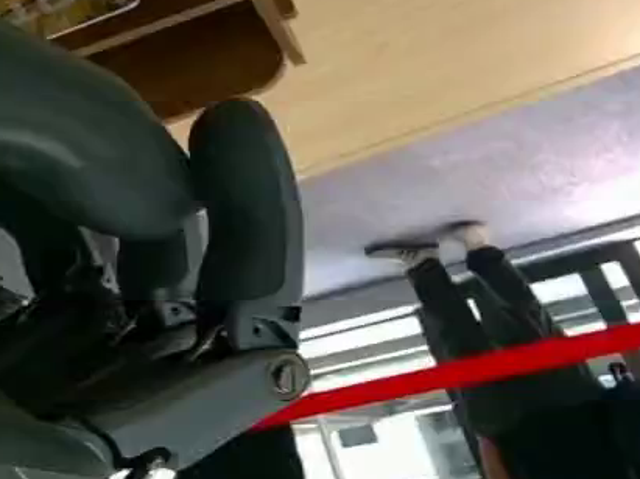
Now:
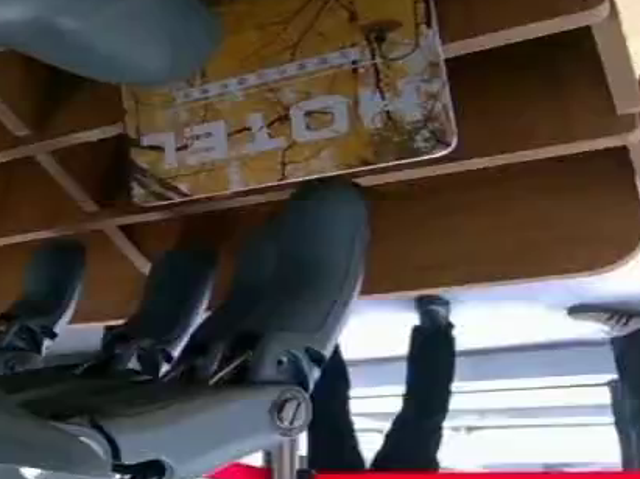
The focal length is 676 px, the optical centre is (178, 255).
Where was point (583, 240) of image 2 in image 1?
[249, 72]
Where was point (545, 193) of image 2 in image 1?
[225, 48]
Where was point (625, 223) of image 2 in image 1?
[271, 57]
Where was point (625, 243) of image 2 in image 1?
[273, 69]
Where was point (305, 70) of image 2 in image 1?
out of view
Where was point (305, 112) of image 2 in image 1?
out of view
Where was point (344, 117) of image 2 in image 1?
out of view
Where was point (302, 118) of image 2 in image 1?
out of view
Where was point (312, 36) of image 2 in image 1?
out of view
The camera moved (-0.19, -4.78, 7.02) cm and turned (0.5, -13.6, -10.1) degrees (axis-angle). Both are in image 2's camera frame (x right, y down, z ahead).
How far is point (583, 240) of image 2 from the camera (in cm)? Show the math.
Match in image 1: (249, 72)
Lens distortion: small
With the camera's turn undone = (249, 72) rotated by (-0.5, 13.6, 10.1) degrees = (451, 98)
Disparity in y = 98 - 240 = -142 px
Pixels from centre = 98 - 255 = -157 px
Depth = (focal length * move down - pixels from centre * move ahead) / disparity = (676 * (-4.78) - (-157) * 7.02) / (-142) = (-3231.28 - (-1102.14)) / (-142) = -2129.14 / (-142) = 15.0 cm
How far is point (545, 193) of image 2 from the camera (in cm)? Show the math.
Match in image 1: (225, 48)
Lens distortion: small
With the camera's turn undone = (225, 48) rotated by (-0.5, 13.6, 10.1) degrees = (429, 70)
Disparity in y = 70 - 193 = -123 px
Pixels from centre = 70 - 255 = -185 px
Depth = (focal length * move down - pixels from centre * move ahead) / disparity = (676 * (-4.78) - (-185) * 7.02) / (-123) = (-3231.28 - (-1298.7)) / (-123) = -1932.58 / (-123) = 15.7 cm
